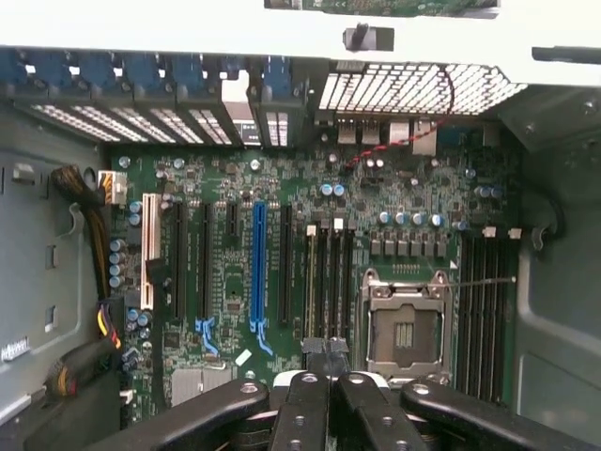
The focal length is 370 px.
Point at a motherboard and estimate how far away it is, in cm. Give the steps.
Position in the image: (269, 240)
Endpoints: (111, 284), (461, 264)
Size in pixels = √((461 - 111)² + (284 - 264)²) = 351 px
Actual size ≈ 27.5 cm
Depth = focal length · actual size / size in pixels = 370 · 27.5 / 351 = 29.0 cm
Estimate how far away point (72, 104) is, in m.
0.187
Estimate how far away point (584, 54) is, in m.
0.162
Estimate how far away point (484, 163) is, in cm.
29.7
